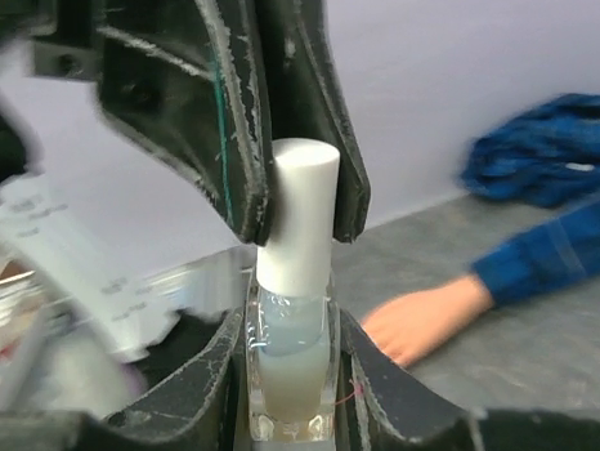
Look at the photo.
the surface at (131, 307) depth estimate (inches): 19
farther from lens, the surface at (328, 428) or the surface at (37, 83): surface at (37, 83)
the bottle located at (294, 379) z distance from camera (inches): 4
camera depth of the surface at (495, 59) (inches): 29
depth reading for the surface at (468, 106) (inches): 31
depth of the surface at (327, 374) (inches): 4
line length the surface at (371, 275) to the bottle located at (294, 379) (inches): 23
